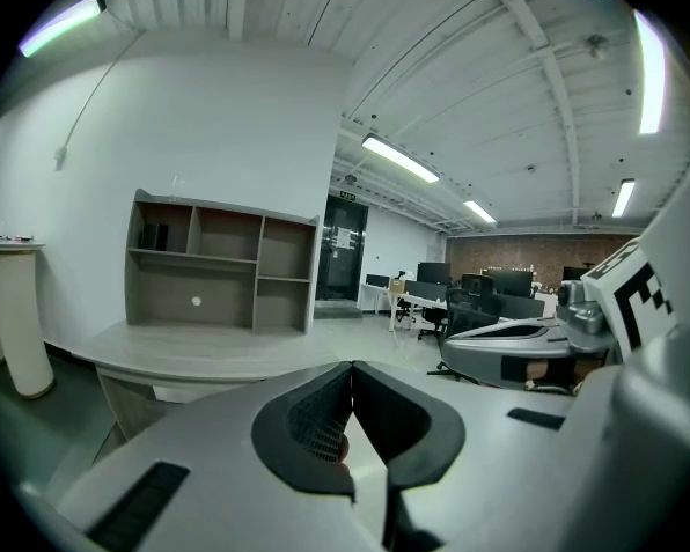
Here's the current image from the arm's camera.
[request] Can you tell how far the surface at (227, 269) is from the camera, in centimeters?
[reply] Maybe 74.5 centimeters.
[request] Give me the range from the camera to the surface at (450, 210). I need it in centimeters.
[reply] 377.0 centimeters from the camera.
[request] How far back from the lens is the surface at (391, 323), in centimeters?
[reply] It's 303.0 centimeters away.
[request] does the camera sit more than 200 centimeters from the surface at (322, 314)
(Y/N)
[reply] Y
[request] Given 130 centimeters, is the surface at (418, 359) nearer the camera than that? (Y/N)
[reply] N
